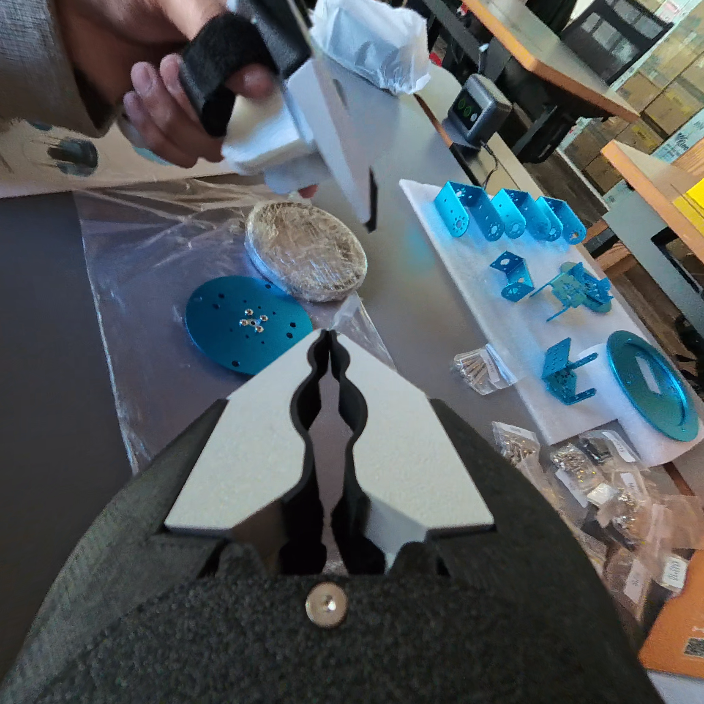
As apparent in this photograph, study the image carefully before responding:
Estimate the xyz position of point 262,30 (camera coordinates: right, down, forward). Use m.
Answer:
(-0.037, -0.128, 0.142)

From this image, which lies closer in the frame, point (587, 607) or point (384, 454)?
point (587, 607)

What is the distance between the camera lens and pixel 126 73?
18.5 cm

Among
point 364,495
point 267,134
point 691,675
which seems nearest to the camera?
point 364,495

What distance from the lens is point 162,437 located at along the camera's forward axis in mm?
162

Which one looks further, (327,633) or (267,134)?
(267,134)

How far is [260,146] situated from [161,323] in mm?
109

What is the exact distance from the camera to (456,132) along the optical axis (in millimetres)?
560

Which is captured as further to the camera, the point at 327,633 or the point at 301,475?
the point at 301,475

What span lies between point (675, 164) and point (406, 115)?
89.23 inches

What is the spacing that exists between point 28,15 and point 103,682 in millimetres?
251

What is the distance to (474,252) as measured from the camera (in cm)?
38.2

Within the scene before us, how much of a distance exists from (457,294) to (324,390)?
0.607ft

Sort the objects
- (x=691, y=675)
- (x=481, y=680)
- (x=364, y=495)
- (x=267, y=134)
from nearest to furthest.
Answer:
1. (x=481, y=680)
2. (x=364, y=495)
3. (x=267, y=134)
4. (x=691, y=675)

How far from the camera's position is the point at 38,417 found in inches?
5.69

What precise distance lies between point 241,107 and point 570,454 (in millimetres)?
318

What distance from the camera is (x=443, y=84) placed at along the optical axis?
662mm

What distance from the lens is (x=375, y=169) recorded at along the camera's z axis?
15.56 inches

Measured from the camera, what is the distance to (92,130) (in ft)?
0.657

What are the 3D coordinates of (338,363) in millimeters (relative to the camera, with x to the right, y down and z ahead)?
(-5, 5, 121)

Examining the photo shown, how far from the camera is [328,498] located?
7.13 inches

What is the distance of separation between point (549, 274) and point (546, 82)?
1.411 m

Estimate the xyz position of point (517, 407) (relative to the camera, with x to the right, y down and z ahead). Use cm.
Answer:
(13.6, 4.7, 28.7)
